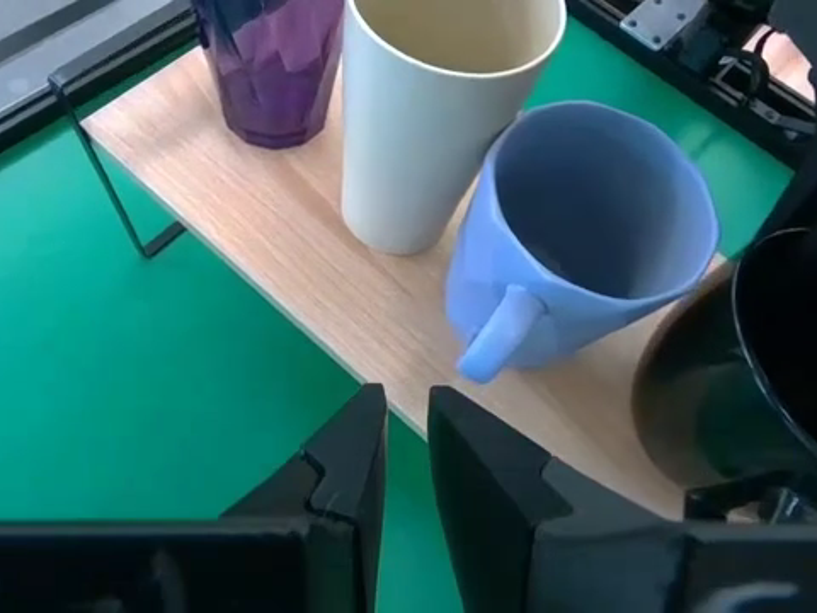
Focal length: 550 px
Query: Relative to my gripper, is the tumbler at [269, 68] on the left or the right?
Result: Left
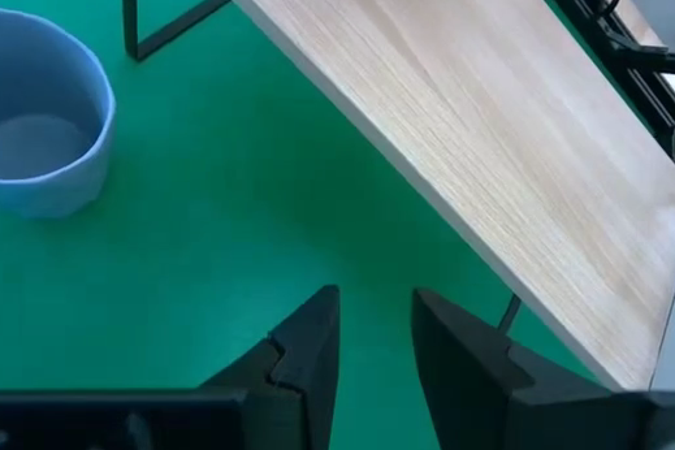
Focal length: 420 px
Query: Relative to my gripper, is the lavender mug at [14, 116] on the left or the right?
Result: Left
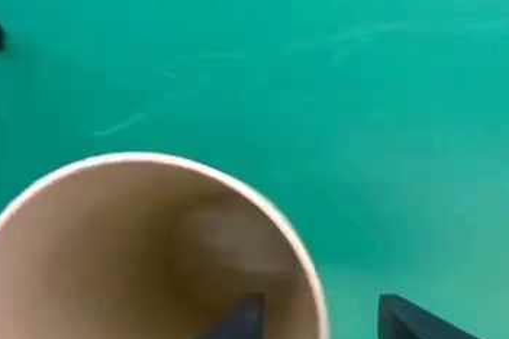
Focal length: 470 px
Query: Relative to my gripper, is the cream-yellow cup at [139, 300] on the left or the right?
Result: Left
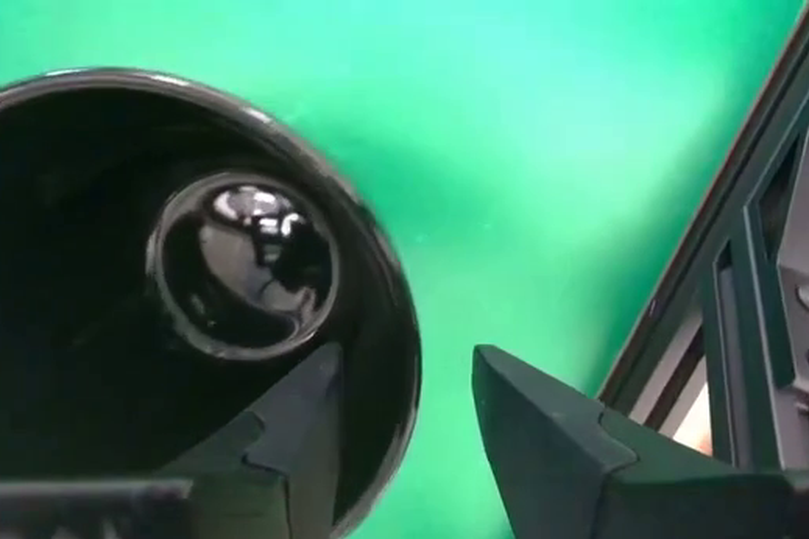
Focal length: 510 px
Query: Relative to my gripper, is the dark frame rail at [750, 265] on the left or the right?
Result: Right
